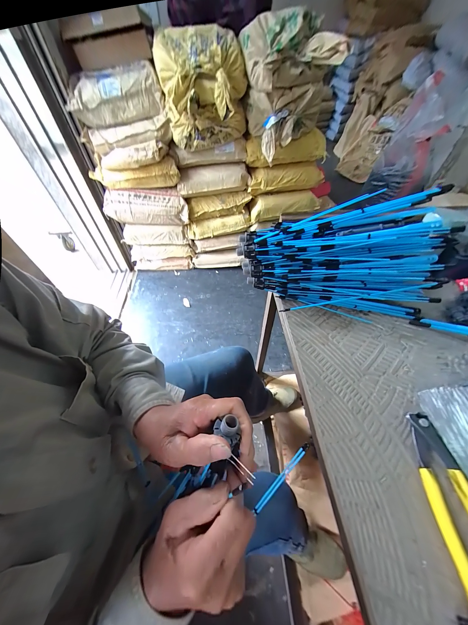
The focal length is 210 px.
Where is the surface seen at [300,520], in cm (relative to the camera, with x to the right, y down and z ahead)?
(17.3, 53.6, 54.9)

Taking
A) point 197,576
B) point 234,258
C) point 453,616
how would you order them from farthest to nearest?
point 234,258 > point 453,616 > point 197,576

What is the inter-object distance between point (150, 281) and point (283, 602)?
1.573m

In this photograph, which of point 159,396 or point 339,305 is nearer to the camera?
point 159,396

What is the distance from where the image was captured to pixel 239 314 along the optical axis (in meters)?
1.318

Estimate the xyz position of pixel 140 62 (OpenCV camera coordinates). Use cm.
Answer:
(-39.4, -105.1, 89.5)

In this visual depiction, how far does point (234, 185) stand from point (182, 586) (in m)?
1.384

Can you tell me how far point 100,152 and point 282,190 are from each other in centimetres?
95.7

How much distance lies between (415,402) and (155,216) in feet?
4.548

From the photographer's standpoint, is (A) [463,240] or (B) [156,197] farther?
(B) [156,197]

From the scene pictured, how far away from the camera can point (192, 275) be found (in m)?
1.540

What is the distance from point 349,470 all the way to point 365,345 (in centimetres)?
18.6

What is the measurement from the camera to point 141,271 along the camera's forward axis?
153.4 cm

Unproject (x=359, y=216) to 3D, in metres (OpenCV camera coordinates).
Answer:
(0.196, -0.150, 0.333)

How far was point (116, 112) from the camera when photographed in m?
0.941

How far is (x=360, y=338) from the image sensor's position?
0.361m

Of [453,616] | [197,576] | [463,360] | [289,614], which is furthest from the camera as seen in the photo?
[289,614]

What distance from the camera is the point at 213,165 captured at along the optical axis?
1171mm

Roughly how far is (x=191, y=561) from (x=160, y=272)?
1.566m

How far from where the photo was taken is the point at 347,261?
35.7 cm

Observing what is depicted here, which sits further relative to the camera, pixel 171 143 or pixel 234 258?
pixel 234 258

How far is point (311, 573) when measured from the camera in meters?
0.582

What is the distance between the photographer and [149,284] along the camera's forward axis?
1.485m
